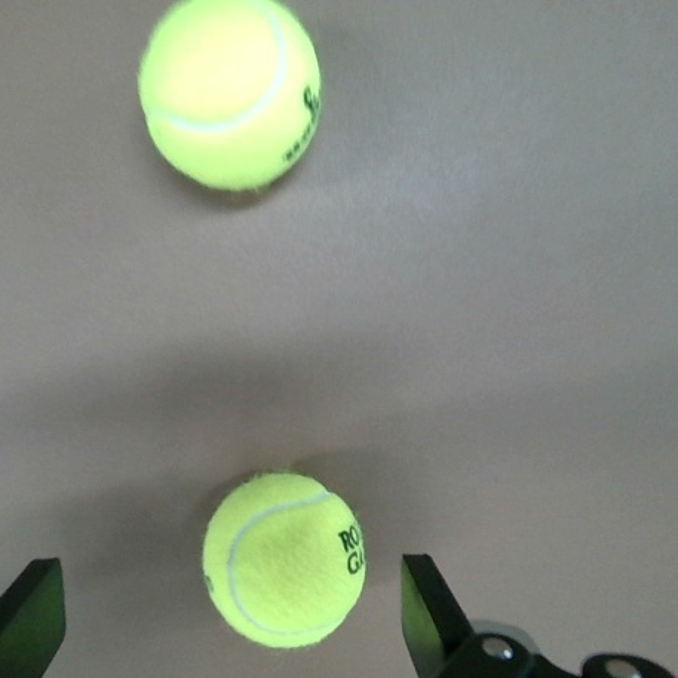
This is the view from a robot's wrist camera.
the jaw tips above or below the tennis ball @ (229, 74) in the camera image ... below
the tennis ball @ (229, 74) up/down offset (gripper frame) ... 14.9 centimetres up
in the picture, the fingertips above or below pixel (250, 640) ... above
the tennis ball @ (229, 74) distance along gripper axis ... 4.2 centimetres
